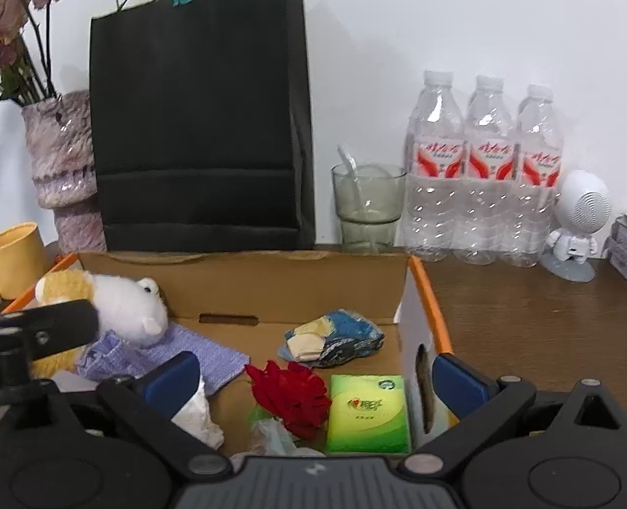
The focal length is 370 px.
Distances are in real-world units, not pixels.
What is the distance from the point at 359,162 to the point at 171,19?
0.285m

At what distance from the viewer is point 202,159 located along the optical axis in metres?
0.363

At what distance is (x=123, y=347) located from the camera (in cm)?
20.6

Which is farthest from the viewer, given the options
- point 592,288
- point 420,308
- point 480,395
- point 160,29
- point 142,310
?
point 592,288

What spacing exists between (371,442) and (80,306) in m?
0.168

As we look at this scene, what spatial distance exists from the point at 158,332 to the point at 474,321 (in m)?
0.286

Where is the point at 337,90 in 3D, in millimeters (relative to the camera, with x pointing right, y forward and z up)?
(29, 418, 200)

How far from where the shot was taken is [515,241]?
16.45 inches

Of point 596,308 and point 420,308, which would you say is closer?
point 420,308

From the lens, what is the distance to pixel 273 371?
0.215 meters

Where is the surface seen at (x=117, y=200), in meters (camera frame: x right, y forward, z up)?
(-0.237, 0.400, 0.067)

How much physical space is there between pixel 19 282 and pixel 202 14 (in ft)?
1.312

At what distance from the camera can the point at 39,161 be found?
37.7cm

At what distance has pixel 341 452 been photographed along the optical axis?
189 millimetres

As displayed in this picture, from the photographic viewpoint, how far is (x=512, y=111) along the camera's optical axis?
1.251 feet

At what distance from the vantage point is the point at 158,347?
0.952 ft

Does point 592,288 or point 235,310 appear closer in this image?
point 235,310

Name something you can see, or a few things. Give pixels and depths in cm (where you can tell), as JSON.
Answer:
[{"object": "box", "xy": [297, 288], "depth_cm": 31.5}, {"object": "green tissue pack", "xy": [369, 412], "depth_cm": 21.2}, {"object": "glass", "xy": [369, 204]}, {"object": "blue patterned cloth", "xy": [336, 338], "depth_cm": 27.5}, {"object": "red fabric flower", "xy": [292, 395], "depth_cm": 20.1}]
